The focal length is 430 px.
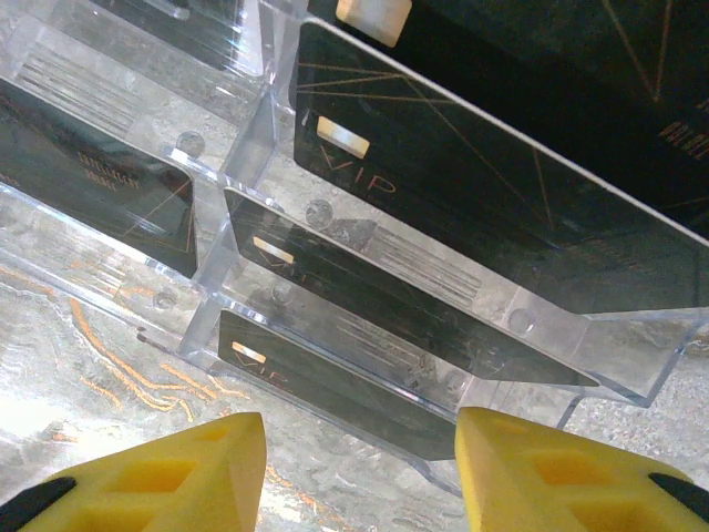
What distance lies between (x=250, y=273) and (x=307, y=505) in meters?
0.088

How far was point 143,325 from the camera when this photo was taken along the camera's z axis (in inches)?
6.04

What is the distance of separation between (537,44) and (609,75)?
11 millimetres

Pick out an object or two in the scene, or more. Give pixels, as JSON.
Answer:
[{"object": "clear acrylic rack", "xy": [238, 166]}]

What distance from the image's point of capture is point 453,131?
0.222 feet

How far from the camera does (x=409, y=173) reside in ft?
0.282

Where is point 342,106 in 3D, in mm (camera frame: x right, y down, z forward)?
(-2, -28, 75)

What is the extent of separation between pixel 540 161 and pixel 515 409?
0.414ft

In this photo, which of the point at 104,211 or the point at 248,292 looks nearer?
the point at 104,211

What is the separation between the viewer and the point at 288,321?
155mm

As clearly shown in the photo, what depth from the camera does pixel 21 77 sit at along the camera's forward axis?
14.9 centimetres

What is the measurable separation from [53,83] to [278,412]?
0.462ft

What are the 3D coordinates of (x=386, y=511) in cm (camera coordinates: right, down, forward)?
(1.1, 9.2, 16.1)

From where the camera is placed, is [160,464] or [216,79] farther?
[216,79]

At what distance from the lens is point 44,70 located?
14.9cm

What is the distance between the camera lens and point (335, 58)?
0.210 ft

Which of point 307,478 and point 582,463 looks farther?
point 307,478

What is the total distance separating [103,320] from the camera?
152 mm
